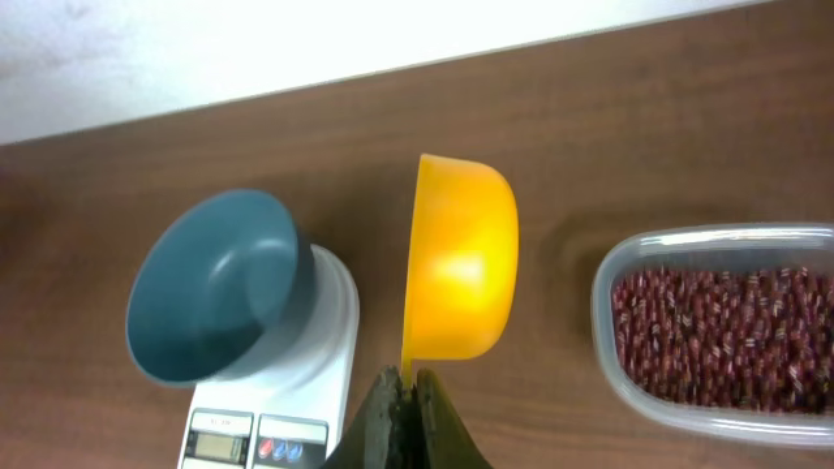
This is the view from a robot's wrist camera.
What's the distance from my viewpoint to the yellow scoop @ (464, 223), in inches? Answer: Somewhere near 4.0 inches.
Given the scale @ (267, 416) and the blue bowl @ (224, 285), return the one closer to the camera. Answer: The nearer one is the scale.
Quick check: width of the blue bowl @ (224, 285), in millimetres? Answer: That'd be about 170 millimetres.
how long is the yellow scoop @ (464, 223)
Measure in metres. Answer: Best guess, 0.052 metres.
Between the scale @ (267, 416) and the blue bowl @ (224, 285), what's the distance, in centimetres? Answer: Estimated: 13.4 centimetres.
